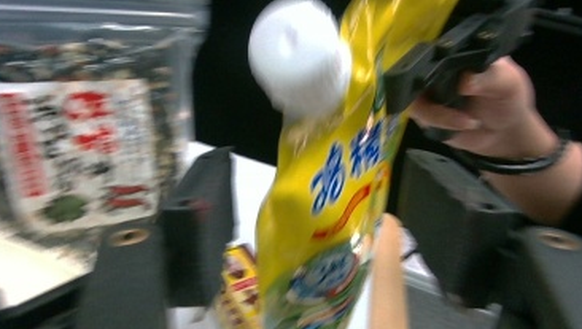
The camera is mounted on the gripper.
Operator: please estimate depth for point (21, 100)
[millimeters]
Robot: Approx. 232 mm.
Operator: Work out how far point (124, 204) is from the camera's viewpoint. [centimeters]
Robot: Approx. 28.9 cm.
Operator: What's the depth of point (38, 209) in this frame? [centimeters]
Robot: Approx. 26.2 cm.
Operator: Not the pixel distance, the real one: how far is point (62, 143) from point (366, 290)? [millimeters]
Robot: Approx. 322 mm.
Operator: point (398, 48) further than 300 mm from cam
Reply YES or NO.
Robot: NO.
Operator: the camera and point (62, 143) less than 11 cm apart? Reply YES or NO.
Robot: NO.
